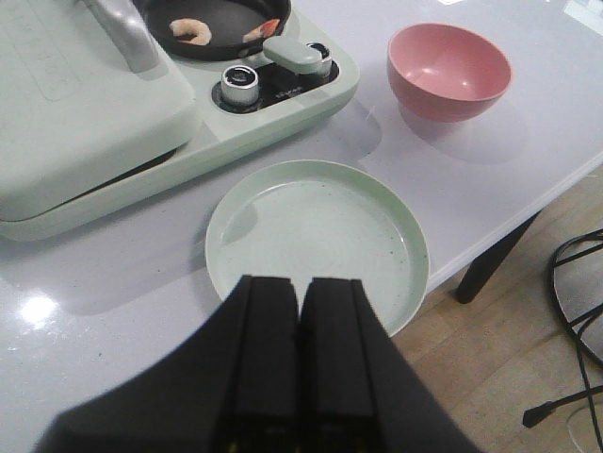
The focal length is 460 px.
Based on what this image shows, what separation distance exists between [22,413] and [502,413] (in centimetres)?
112.4

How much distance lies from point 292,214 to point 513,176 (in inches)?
9.63

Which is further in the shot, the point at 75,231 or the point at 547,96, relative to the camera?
the point at 547,96

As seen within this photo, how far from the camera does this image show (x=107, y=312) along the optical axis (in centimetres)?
35.1

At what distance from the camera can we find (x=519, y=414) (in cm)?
113.3

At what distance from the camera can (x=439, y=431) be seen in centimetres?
6.7

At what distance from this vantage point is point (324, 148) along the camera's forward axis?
481mm

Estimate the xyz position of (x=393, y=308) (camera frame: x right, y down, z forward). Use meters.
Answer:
(0.073, 0.082, 0.373)

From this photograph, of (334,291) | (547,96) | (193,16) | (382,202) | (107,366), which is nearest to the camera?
(334,291)

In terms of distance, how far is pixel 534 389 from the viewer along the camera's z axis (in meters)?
1.175

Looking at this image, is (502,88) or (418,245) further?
(502,88)

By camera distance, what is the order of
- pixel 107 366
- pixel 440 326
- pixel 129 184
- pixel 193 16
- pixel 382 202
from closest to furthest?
pixel 107 366, pixel 129 184, pixel 382 202, pixel 193 16, pixel 440 326

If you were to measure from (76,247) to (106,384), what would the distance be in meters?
0.117

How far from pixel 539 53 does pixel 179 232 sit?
0.539 meters

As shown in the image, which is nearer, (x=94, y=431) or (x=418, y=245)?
(x=94, y=431)

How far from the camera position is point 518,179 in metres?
0.487

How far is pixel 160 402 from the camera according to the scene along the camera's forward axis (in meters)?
0.067

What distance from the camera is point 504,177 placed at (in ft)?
1.595

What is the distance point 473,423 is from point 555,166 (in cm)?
83.1

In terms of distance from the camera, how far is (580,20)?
699 millimetres

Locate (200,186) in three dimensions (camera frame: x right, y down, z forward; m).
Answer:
(-0.095, -0.018, 0.430)

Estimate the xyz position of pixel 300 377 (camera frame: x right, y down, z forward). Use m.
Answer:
(0.000, 0.030, 0.082)

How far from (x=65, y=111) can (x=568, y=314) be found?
4.600 feet
